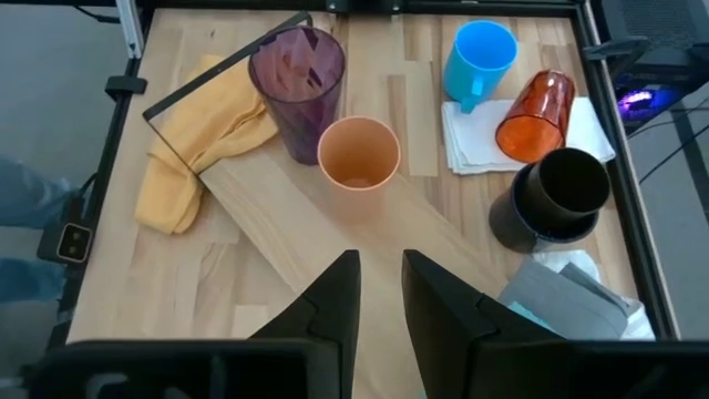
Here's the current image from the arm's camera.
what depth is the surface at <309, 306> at around 6.9 cm
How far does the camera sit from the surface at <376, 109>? around 55.5 cm
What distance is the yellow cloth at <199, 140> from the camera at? around 49.0 cm
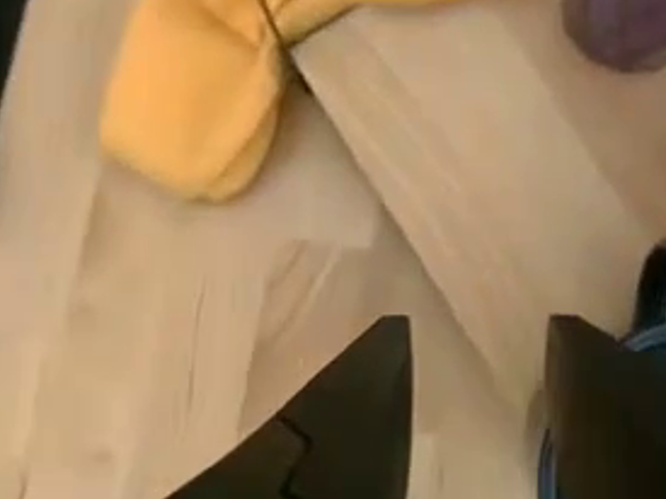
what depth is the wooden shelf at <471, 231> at around 33.4 cm
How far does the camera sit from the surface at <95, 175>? around 40.0 cm
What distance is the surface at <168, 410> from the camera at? around 38.8 cm
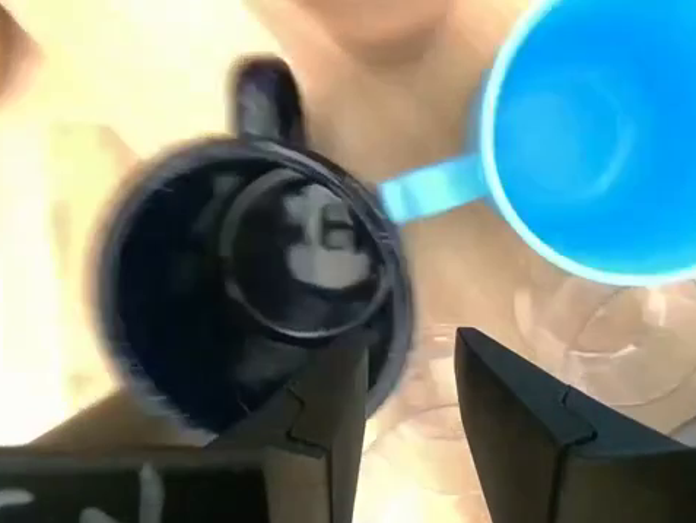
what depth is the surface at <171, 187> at around 14.9 cm
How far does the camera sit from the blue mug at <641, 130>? around 18.3 cm
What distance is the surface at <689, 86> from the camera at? around 15.4 cm
